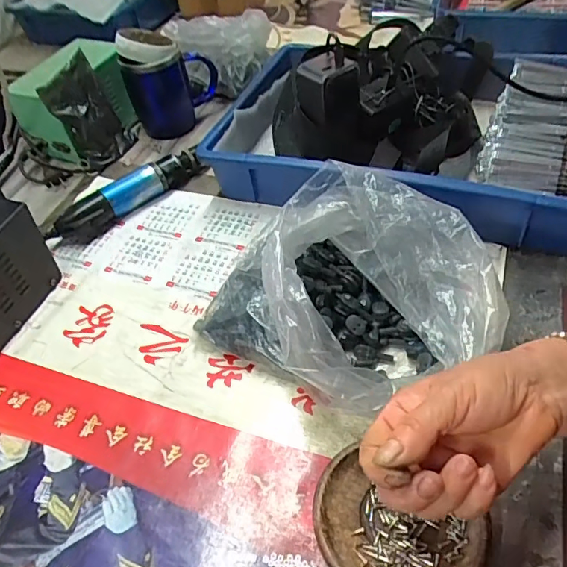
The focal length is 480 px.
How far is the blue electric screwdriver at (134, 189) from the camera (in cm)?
61.2
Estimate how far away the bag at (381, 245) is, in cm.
42.8
